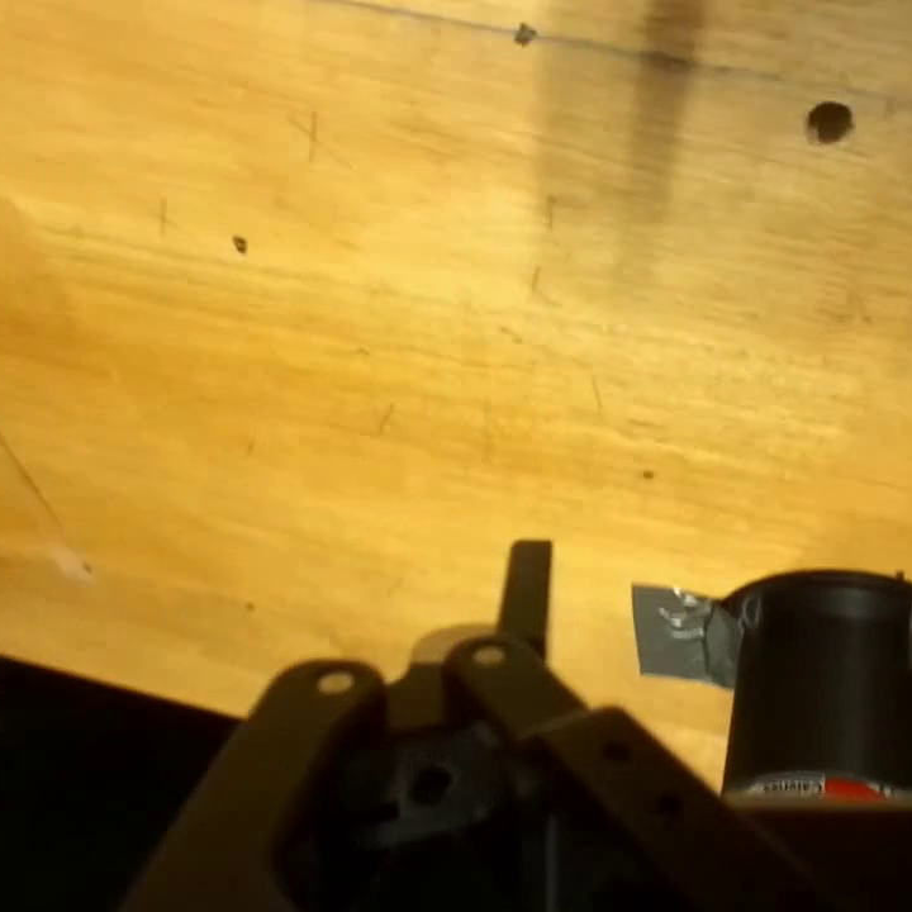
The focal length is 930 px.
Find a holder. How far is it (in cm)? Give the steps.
Position in the image: (840, 697)
Opposite edges: (838, 570), (841, 783)
Apparent span = √((841 - 838)² + (783 - 570)²) = 213 px
Physical span ≈ 7.2 cm
Distance from the camera = focal length × physical span / apparent span = 930 × 7.2 / 213 = 31.4 cm
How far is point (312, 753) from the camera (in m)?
0.10
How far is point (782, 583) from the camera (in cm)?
33.5
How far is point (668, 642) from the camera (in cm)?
39.5
